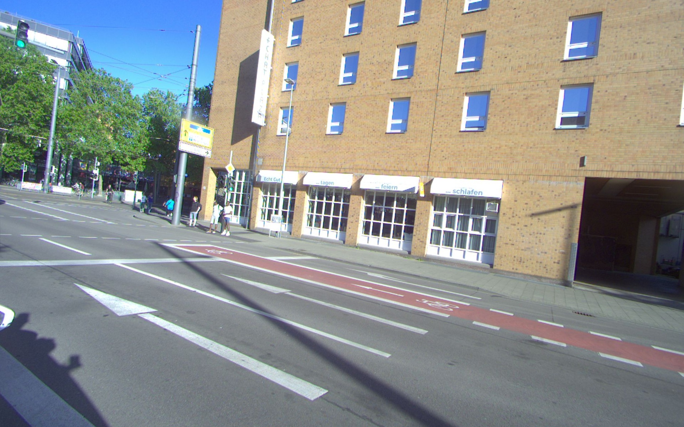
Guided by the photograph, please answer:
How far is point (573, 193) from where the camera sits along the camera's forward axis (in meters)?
14.2

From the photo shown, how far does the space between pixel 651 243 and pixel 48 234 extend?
35.0 m

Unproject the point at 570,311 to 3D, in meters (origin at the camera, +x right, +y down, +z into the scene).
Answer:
(6.36, 2.39, 9.87)

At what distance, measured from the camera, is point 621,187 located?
15.7 m

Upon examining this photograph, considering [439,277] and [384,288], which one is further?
[439,277]

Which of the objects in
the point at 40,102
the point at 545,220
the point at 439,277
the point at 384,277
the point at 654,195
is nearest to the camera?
the point at 384,277

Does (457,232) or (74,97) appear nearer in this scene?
(457,232)

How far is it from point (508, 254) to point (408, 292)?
8291 mm

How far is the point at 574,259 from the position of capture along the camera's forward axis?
1406 cm

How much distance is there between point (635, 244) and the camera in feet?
84.5

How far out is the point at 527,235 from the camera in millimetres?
14974

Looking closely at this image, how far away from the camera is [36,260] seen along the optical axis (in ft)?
23.0

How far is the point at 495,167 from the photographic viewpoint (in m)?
15.8

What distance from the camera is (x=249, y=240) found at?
1789cm

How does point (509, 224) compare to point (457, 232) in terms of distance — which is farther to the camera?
point (457, 232)

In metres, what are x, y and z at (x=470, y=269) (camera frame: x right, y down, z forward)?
(5.79, 2.04, 16.09)

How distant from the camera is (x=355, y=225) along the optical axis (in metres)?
19.3

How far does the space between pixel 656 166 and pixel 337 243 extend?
14021 mm

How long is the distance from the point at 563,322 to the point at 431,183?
1002 cm

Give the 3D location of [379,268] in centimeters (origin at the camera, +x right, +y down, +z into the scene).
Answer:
(137, 165, 1330)

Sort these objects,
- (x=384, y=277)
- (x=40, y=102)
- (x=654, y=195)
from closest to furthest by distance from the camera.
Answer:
(x=384, y=277) < (x=654, y=195) < (x=40, y=102)

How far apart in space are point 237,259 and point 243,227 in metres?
13.5

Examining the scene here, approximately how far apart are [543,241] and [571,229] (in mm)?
1097
